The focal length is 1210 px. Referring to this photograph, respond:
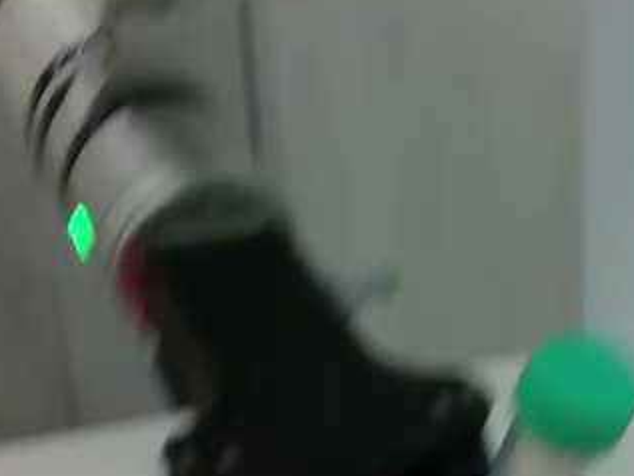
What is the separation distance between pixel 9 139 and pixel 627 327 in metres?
1.439

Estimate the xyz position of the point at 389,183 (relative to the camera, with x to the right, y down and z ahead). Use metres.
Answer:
(0.095, -0.073, 1.608)

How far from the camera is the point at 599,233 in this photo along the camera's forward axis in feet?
2.856

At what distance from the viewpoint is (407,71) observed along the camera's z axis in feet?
4.954

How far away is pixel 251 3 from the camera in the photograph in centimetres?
205.7

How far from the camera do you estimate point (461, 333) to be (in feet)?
4.767

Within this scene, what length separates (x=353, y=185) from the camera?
1.727 metres

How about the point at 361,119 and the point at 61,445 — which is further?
the point at 361,119

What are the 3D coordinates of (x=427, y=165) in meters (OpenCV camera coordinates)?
(0.135, -0.090, 1.487)

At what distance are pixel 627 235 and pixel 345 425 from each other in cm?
60.5

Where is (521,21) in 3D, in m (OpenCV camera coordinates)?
(0.206, -0.219, 1.234)

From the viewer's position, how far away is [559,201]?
1.208 m

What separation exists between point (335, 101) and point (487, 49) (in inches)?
18.48

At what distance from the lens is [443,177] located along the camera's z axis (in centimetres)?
144.8

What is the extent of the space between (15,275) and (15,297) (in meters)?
0.039

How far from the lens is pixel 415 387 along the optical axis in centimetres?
28.4

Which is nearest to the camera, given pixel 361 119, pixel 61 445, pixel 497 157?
pixel 61 445

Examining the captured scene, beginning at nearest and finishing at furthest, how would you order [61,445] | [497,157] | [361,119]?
1. [61,445]
2. [497,157]
3. [361,119]

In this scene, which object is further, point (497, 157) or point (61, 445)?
point (497, 157)

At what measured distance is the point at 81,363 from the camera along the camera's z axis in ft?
7.128

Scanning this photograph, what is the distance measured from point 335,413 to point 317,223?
5.323 feet

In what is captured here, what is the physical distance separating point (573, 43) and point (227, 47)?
3.423ft

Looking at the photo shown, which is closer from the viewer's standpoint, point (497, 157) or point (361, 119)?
point (497, 157)
